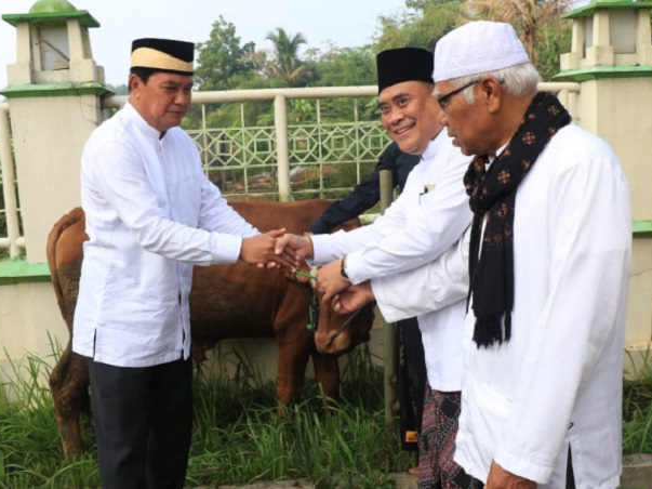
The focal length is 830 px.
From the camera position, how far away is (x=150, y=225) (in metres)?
3.03

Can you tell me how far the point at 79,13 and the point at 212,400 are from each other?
242cm

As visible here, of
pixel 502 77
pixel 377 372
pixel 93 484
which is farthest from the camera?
pixel 377 372

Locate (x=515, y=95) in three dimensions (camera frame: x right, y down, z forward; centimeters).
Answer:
(45, -35, 197)

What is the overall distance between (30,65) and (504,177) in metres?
3.78

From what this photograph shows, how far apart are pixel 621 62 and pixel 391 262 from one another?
3434mm

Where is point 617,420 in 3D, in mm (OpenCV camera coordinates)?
(703, 423, 2013)

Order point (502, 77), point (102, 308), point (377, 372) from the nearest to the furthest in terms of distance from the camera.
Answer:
point (502, 77)
point (102, 308)
point (377, 372)

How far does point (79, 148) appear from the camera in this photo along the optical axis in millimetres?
4897

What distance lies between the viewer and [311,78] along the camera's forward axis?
59.7 m

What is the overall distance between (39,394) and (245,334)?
127 centimetres

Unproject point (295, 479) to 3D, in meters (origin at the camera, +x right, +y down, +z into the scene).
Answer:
(-0.15, 1.13, 4.01)

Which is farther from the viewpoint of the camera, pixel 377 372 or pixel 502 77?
pixel 377 372

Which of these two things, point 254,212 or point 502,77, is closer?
point 502,77

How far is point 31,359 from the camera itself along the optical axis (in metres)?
4.97

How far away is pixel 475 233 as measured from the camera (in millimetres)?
2154

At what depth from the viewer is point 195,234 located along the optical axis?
312 cm

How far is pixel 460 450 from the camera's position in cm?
227

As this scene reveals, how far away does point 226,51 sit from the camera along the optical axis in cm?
6770

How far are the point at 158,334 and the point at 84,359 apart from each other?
4.51 ft

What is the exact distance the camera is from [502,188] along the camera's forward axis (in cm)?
194

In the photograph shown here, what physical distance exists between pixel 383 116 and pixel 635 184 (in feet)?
9.35
